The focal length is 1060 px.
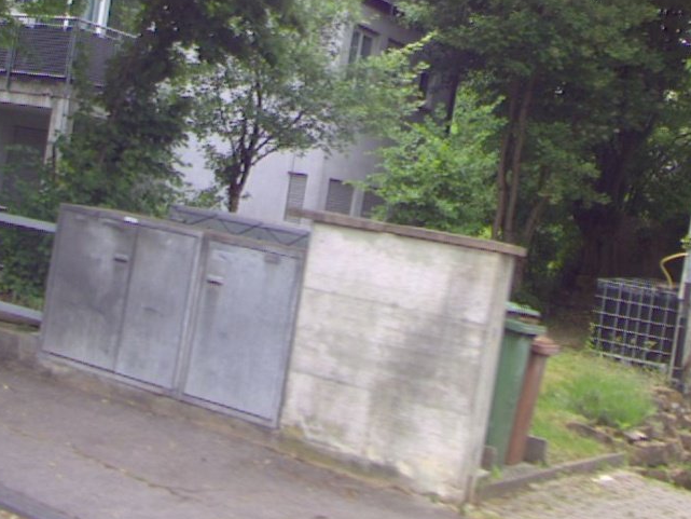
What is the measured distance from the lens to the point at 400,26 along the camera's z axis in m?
19.4

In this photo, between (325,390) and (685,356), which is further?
(685,356)

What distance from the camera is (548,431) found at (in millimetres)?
9525

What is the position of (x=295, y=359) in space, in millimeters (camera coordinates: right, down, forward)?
(-320, 592, 6627)

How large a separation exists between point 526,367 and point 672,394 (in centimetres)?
804

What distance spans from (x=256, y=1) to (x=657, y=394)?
7.89 m

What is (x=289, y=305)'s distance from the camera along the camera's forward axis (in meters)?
6.66

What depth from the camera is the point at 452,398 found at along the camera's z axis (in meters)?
6.17

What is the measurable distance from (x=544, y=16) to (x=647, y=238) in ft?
24.0

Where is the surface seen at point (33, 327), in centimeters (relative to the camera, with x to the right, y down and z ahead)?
(-245, 51, 819)

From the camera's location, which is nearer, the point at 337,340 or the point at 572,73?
the point at 337,340

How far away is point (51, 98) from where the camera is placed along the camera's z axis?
50.8 feet

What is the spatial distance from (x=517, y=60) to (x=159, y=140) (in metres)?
8.54

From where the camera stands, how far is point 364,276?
6.45 metres

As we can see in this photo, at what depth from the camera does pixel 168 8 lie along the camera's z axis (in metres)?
9.89

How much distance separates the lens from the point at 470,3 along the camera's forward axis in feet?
56.6

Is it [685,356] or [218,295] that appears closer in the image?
[218,295]

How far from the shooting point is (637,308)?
15876 mm

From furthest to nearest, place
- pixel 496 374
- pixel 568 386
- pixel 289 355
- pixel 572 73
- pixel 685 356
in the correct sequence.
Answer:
pixel 572 73
pixel 685 356
pixel 568 386
pixel 289 355
pixel 496 374

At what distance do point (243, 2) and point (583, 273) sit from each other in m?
17.2

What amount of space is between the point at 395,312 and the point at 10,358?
3067 mm

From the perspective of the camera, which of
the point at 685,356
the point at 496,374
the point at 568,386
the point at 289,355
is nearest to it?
the point at 496,374

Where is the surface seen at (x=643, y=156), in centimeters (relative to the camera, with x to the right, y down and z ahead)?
(797, -270, 2949)
